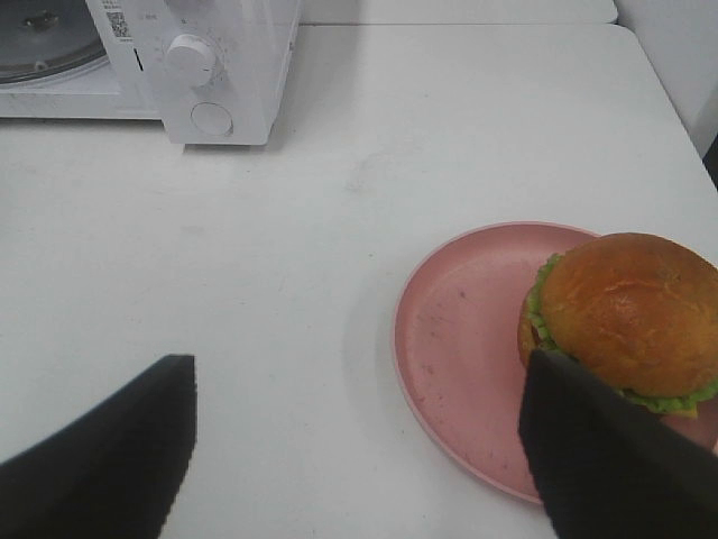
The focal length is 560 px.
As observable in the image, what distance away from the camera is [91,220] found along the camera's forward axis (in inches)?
19.30

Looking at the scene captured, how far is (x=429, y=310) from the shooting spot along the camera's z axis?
40.6cm

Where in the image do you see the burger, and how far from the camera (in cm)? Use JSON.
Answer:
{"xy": [623, 316], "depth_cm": 30.0}

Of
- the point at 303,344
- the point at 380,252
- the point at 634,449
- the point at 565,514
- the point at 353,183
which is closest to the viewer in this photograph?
the point at 634,449

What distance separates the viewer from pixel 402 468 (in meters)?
0.35

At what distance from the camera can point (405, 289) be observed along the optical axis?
396 mm

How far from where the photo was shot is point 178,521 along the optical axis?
33.3 cm

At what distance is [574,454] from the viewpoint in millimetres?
97

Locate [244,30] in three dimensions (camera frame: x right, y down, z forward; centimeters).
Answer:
(-8.9, -16.8, 43.6)

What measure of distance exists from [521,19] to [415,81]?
0.18 meters

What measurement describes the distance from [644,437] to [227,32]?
42.9cm

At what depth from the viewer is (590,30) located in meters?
0.66

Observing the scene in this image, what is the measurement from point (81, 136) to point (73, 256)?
160 millimetres

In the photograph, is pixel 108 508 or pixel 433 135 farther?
pixel 433 135

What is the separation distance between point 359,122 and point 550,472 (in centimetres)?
48.8

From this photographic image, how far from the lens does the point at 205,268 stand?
17.76 inches

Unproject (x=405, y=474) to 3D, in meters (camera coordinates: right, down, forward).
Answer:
(0.028, 0.138, 0.344)

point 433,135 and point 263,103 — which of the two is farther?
point 433,135

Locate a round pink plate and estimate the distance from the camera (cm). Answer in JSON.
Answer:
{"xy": [460, 349], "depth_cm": 38.8}
